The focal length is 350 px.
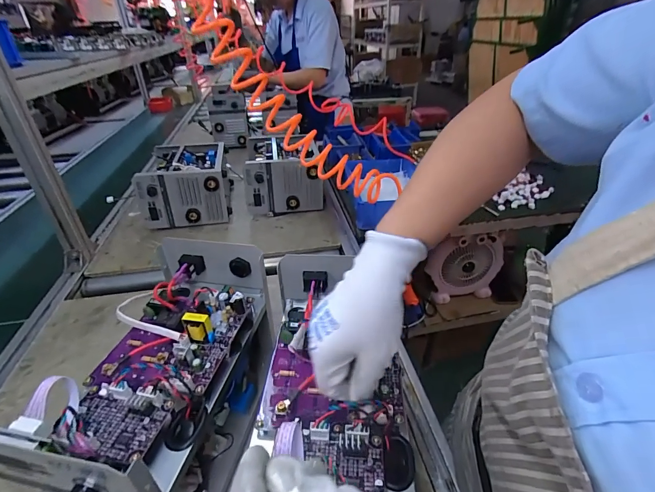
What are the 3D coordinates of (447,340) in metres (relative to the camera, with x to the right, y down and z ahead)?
(0.481, 0.378, 1.388)

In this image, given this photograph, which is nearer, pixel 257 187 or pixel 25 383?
pixel 25 383

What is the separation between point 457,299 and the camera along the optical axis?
1226 mm

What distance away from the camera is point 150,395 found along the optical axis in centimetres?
32.6

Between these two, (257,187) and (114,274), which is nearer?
(114,274)

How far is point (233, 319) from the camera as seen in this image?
1.382 ft

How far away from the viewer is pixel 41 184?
74.8 centimetres

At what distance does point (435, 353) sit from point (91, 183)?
2034mm

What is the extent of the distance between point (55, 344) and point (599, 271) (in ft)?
2.579

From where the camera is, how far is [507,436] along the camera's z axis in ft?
0.878

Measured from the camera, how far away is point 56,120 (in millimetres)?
1923

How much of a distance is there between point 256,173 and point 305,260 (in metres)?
0.565

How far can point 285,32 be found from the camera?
147.2 centimetres

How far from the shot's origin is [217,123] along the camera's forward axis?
1478 millimetres

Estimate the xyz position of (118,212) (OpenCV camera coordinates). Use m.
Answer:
(-0.625, -0.099, 1.034)

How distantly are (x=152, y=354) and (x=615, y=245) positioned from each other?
0.435m

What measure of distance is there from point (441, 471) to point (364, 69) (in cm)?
276.2

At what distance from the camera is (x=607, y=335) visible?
175mm

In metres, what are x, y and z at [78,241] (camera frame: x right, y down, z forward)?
(-0.587, -0.010, 0.819)

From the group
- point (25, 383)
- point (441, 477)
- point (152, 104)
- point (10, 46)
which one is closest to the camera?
point (441, 477)

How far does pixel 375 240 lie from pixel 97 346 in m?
0.587

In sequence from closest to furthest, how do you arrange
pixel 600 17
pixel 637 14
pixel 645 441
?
pixel 645 441, pixel 637 14, pixel 600 17

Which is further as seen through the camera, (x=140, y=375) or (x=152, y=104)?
(x=152, y=104)
